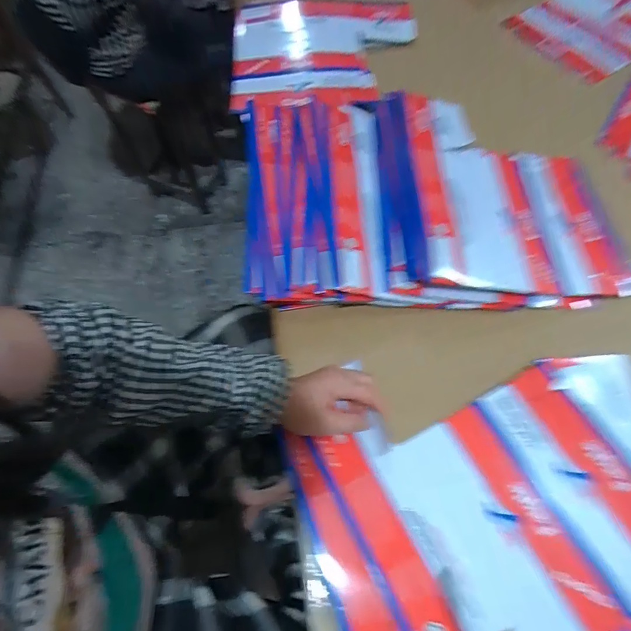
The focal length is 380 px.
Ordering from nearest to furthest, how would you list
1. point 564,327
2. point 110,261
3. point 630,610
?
point 630,610
point 564,327
point 110,261

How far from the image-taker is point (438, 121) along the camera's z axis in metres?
0.59

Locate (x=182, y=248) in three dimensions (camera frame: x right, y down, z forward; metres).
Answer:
(-0.522, -0.262, 1.487)

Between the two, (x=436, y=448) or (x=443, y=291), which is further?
(x=443, y=291)

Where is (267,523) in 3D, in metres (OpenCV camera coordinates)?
(-0.086, 0.373, 0.657)

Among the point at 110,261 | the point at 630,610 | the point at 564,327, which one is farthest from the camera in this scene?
the point at 110,261

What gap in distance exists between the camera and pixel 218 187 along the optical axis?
5.330 ft

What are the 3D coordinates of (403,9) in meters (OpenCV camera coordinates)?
(0.178, -0.617, 0.790)

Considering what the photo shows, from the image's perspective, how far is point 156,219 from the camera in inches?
60.14

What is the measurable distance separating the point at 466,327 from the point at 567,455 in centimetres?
17.9

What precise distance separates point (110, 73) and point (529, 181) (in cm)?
101.2

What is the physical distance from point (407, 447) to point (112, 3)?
3.586 feet

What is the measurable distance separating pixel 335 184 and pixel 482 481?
428mm

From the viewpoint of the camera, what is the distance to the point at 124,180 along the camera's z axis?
66.22 inches

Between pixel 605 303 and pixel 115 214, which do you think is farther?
pixel 115 214

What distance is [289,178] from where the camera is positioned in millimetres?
562

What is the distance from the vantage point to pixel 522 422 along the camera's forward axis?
16.64 inches

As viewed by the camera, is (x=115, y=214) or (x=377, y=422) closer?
(x=377, y=422)

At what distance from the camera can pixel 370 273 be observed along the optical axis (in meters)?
0.49

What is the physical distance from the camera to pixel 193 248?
1481 millimetres

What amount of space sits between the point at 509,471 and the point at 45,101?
254.2 centimetres

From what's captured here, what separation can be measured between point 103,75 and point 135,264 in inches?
26.39

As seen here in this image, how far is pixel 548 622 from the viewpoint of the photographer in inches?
13.68
